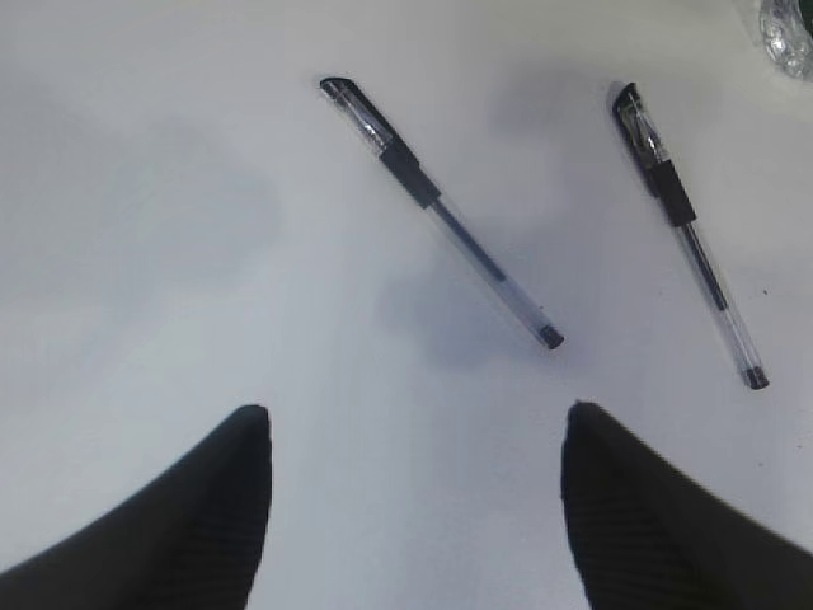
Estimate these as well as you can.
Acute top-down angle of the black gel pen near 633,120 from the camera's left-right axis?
63 deg
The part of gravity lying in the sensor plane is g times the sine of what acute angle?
10 deg
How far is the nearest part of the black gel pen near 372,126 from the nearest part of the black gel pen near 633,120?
7.1 cm
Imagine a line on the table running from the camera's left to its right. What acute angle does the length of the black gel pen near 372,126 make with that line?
49 deg
